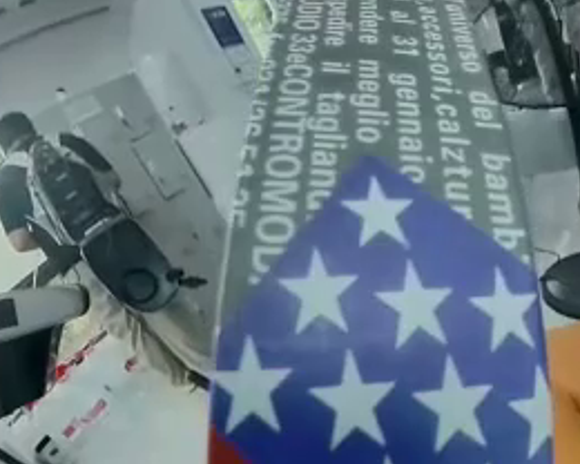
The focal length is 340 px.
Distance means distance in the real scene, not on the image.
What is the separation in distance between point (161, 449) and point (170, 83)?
2849 mm

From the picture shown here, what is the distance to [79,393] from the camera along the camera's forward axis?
1.869 metres

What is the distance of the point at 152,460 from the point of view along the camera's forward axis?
143.4 centimetres

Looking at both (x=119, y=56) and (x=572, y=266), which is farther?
(x=119, y=56)

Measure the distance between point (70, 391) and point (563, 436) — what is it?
244.7cm

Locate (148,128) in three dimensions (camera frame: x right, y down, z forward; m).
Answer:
(-1.003, -0.752, 2.434)

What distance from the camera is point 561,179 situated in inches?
48.87

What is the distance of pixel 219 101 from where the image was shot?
129.02 inches

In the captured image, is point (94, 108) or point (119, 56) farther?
point (119, 56)

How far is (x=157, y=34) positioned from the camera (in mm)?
2995

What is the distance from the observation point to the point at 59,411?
1780 millimetres

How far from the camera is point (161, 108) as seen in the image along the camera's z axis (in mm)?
2530

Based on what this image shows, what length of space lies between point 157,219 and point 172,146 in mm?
565

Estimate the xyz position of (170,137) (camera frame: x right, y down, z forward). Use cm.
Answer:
(-87.1, -70.5, 253.4)

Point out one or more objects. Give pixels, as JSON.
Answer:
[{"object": "book", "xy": [382, 395]}]

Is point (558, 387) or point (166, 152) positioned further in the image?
point (166, 152)

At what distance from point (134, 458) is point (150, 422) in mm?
247

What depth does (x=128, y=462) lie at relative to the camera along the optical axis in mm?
1518
